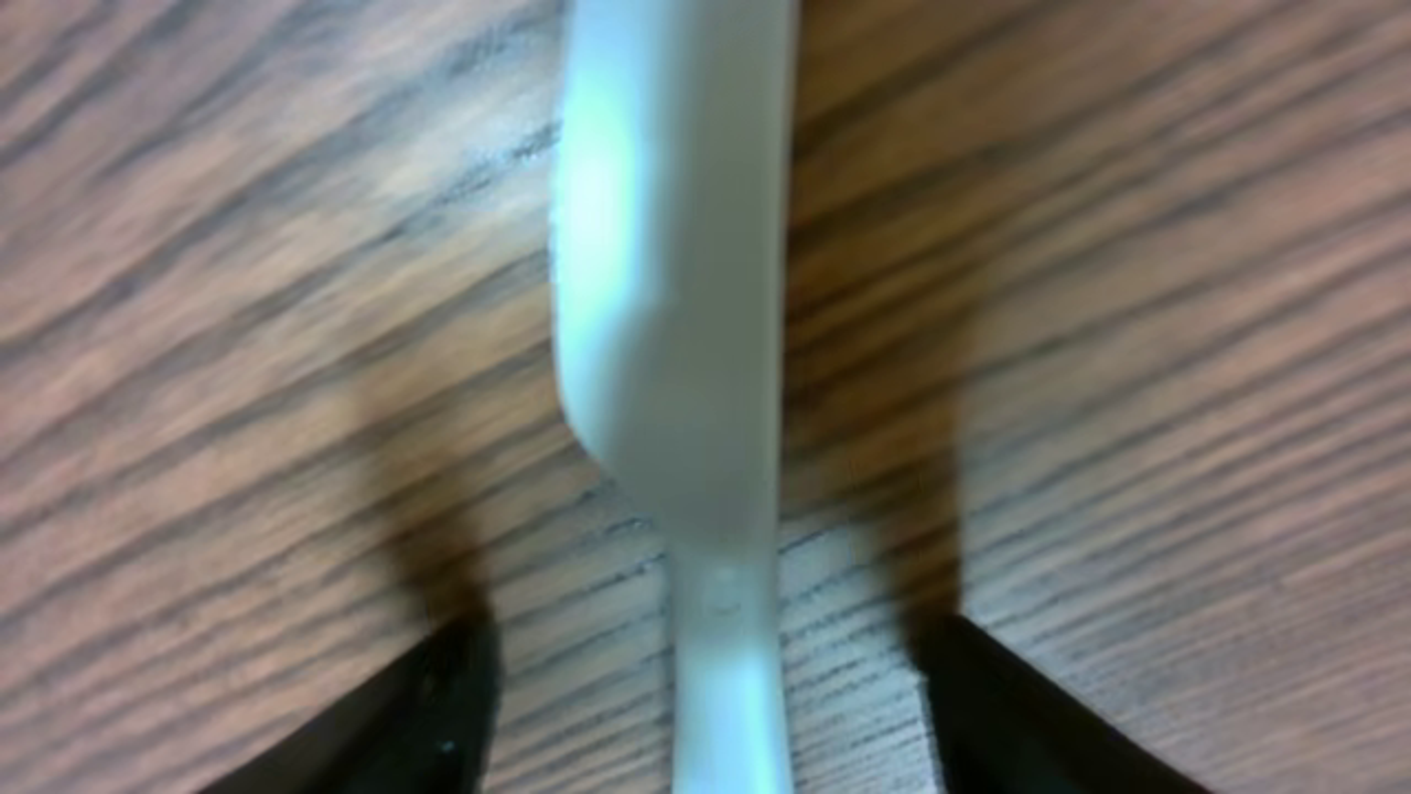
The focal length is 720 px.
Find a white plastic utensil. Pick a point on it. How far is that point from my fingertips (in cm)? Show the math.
Where the fingertips would meet: pixel (697, 657), depth ≈ 9.5 cm
White plastic utensil: pixel (673, 151), depth ≈ 6.4 cm
Ahead = object depth - fingertip depth = 6.4 - 9.5 = -3.1 cm
Right of the fingertips ≈ -0.2 cm
Down from the fingertips ≈ -5.7 cm
Distance = √(ahead² + right² + down²) = √((-3.1)² + (-0.2)² + (-5.7)²) = 6.5 cm
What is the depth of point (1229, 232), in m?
0.07
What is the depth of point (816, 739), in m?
0.10
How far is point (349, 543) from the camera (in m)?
0.09
